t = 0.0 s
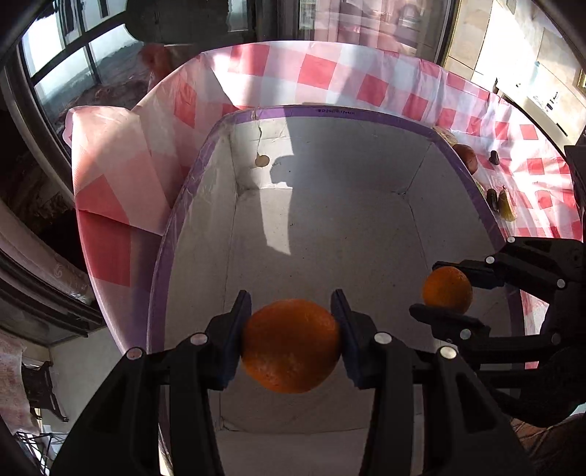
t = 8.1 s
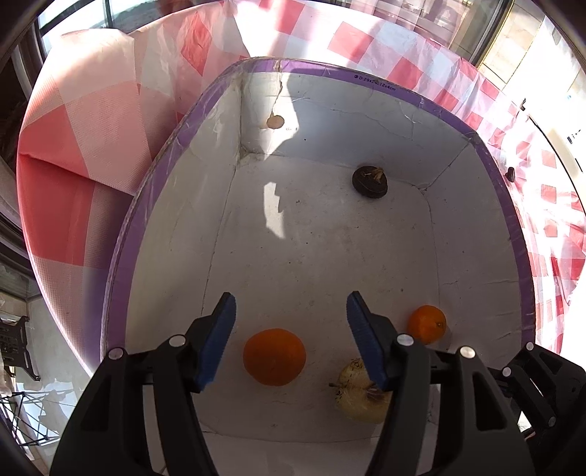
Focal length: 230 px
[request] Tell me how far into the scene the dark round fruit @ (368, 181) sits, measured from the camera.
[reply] 225 mm
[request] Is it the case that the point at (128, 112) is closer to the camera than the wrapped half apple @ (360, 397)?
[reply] yes
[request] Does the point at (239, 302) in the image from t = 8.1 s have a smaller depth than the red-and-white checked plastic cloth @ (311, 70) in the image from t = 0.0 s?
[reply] yes
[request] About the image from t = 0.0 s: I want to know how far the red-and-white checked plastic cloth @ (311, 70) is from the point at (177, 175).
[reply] 283 mm
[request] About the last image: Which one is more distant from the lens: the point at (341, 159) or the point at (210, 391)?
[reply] the point at (341, 159)
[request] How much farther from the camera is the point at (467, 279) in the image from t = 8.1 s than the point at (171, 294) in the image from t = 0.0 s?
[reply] 50 mm
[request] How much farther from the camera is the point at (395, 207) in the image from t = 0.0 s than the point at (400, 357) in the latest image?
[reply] 220 mm
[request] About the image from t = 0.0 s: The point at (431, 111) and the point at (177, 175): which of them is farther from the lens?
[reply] the point at (431, 111)
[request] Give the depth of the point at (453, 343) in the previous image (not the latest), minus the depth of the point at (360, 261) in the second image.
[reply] -113 mm
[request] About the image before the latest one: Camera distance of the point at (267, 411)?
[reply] 171 mm
